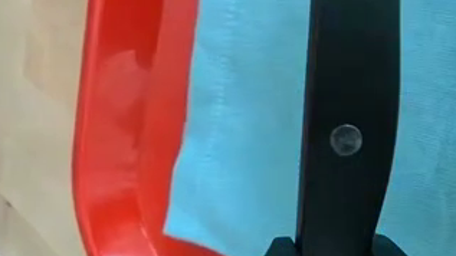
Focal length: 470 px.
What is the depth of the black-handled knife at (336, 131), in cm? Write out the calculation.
Real span ~ 1.7 cm
Opposite edges: (303, 129), (395, 136)
Apparent span = sqrt((395 - 303)**2 + (136 - 129)**2) = 92 px
Depth = focal length * real span / apparent span = 470 * 1.7 / 92 = 8.7 cm
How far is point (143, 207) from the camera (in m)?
0.21
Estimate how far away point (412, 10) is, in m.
0.13
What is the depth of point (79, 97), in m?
0.19
